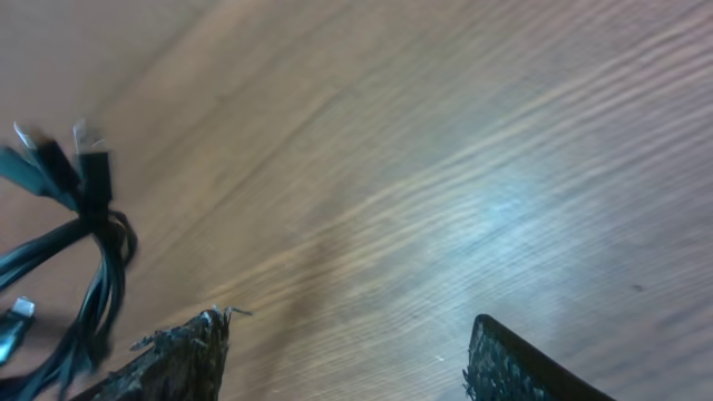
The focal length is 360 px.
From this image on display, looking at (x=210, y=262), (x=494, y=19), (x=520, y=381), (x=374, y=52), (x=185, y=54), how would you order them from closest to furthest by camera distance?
(x=520, y=381) → (x=494, y=19) → (x=374, y=52) → (x=210, y=262) → (x=185, y=54)

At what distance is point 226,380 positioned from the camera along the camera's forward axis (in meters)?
0.355

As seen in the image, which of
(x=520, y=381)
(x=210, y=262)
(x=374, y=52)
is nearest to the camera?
(x=520, y=381)

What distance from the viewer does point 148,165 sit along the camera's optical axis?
488 mm

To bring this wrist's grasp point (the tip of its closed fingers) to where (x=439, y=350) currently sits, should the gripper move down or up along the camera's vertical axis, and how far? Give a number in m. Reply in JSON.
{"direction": "down", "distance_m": 0.081}

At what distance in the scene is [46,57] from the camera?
48.7cm

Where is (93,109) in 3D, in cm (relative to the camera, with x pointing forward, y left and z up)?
(57.6, 41.9, 14.3)

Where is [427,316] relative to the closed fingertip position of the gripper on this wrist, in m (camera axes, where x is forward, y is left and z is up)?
(0.188, -0.058, -0.058)

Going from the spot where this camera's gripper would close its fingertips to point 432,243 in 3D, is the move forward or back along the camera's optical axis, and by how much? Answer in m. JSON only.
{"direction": "forward", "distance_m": 0.198}

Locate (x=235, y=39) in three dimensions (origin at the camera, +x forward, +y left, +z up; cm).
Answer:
(46.1, 15.1, 20.4)

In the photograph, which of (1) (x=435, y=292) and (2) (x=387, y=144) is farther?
(2) (x=387, y=144)

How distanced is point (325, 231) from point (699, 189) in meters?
0.271

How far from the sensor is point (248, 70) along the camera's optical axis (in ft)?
1.435

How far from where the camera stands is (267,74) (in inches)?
16.57

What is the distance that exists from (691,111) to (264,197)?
1.157 feet

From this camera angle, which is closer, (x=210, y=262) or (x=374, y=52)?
(x=374, y=52)

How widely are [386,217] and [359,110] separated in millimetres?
111

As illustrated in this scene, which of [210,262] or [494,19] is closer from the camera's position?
[494,19]

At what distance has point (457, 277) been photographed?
10.97 inches

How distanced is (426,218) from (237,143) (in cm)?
24.1

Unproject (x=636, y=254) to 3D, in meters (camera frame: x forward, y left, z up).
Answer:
(0.232, -0.184, -0.036)

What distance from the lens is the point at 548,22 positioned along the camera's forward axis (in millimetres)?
288

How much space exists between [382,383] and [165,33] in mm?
536

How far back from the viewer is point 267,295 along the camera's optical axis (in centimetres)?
35.4

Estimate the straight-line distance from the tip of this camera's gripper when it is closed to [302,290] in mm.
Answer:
253

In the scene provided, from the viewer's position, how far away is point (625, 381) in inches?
8.73

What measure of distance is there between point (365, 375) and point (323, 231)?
0.129m
